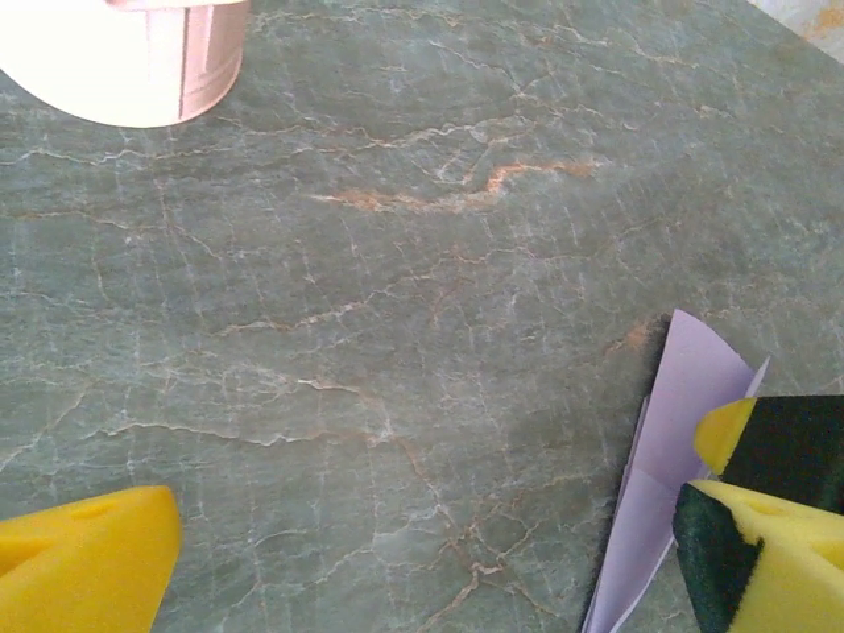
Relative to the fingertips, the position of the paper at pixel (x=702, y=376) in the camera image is higher.
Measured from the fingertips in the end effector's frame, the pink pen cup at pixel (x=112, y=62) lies 9.9 cm to the left, 7.4 cm up and 11.1 cm forward.
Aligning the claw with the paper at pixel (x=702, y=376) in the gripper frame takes 16.0 cm to the right and 8.7 cm down.
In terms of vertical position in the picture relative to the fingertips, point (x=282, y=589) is further down.
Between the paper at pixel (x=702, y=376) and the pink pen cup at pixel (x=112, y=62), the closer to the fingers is the pink pen cup.
